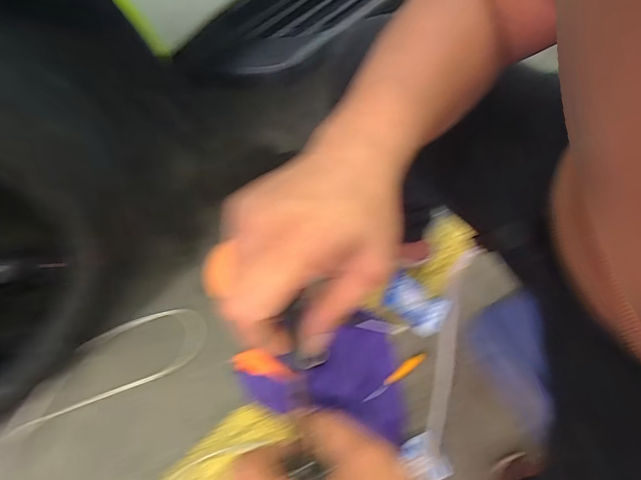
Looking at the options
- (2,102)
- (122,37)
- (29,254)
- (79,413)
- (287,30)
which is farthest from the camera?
(79,413)

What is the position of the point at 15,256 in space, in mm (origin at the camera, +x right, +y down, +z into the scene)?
(-422, 24, 535)

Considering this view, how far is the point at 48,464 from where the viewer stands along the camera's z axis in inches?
26.42

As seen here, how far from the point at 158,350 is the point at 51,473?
0.26 meters

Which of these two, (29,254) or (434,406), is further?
(434,406)

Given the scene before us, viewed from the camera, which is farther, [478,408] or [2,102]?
[478,408]

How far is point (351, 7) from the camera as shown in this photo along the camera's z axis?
63.1cm

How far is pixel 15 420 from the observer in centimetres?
68.5

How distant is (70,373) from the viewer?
2.361ft

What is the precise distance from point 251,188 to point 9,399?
0.73 metres

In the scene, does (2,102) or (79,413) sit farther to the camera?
(79,413)

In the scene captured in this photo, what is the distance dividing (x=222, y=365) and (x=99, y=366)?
0.23 metres

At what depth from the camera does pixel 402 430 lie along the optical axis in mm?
652

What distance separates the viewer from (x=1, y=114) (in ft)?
1.27

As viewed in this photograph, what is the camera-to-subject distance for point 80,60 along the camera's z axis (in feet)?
1.64

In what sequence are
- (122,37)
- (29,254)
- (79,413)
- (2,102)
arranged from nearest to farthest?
(2,102), (122,37), (29,254), (79,413)

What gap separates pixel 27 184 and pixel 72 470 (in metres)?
0.51

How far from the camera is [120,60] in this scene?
0.52 metres

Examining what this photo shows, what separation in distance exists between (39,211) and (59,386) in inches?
15.14

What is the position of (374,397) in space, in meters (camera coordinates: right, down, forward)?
(0.094, 0.276, 0.673)

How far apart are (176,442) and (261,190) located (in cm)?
63.6

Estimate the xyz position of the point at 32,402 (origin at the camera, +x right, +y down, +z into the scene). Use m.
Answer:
(-0.522, 0.295, 0.700)

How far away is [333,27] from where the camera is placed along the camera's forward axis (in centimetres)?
60.6
